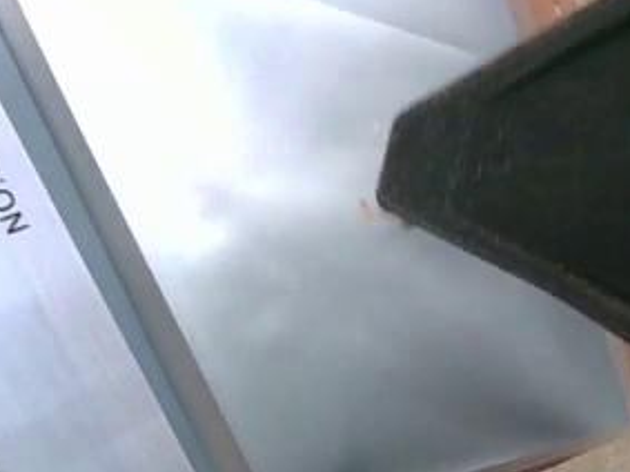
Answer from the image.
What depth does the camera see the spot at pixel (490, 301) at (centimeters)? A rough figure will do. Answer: approximately 15 centimeters
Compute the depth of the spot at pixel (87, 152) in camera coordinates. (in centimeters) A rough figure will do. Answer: approximately 14 centimeters
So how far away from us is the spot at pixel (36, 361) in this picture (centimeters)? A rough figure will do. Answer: approximately 13 centimeters
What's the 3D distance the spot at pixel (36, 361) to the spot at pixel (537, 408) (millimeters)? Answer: approximately 78 millimeters
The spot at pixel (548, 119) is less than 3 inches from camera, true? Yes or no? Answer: no
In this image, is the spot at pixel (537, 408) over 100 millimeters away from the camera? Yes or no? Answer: yes
